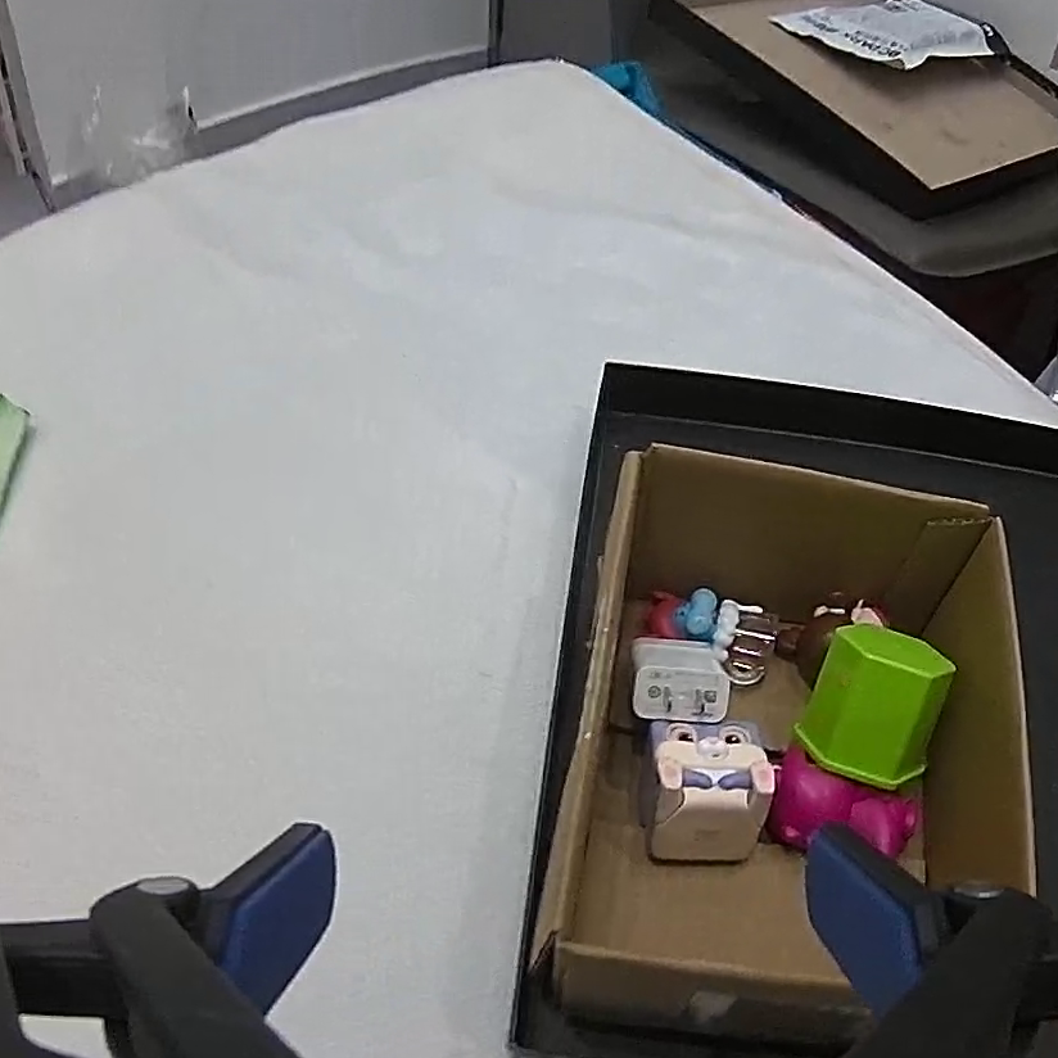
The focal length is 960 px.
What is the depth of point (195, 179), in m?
0.628
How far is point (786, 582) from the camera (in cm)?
39.2
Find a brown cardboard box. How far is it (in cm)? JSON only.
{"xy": [984, 655], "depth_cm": 33.1}
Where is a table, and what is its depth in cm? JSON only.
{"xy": [200, 527], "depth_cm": 43.8}
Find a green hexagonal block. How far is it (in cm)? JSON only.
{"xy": [875, 706], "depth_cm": 33.1}
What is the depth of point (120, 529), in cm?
43.6
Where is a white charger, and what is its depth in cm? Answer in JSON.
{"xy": [678, 691], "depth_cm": 34.5}
